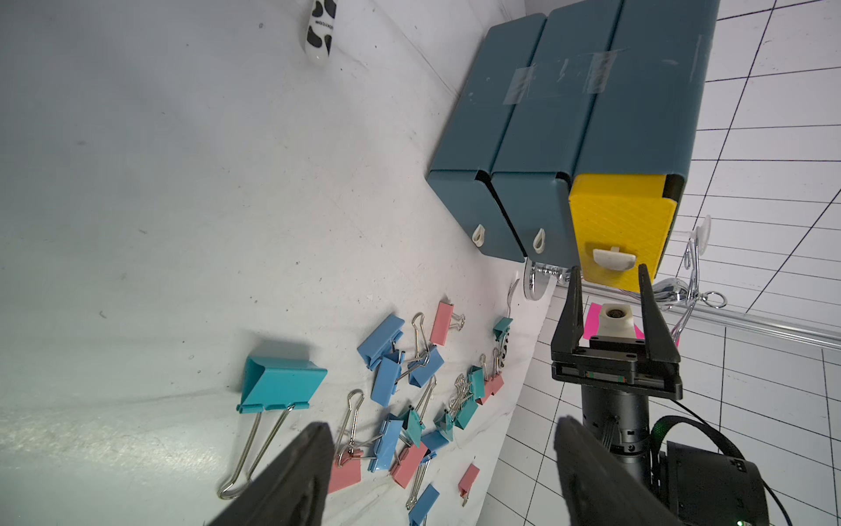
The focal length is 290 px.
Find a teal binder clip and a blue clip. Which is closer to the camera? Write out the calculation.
Teal binder clip: pixel (281, 382), depth ≈ 20.7 cm
Blue clip: pixel (381, 342), depth ≈ 29.1 cm
Compare the depths: 20.7 < 29.1
Closer: teal binder clip
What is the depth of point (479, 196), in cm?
30.8
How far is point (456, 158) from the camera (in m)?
0.303
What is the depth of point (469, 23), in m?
0.342
